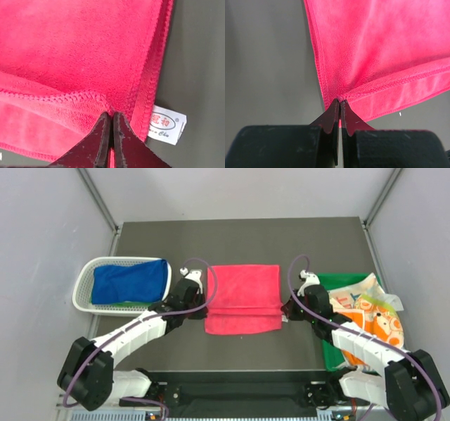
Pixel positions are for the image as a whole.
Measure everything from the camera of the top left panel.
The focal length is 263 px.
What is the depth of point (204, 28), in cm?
19.2
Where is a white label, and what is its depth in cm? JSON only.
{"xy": [166, 124], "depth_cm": 20.3}
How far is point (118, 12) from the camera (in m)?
0.215
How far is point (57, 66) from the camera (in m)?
0.230
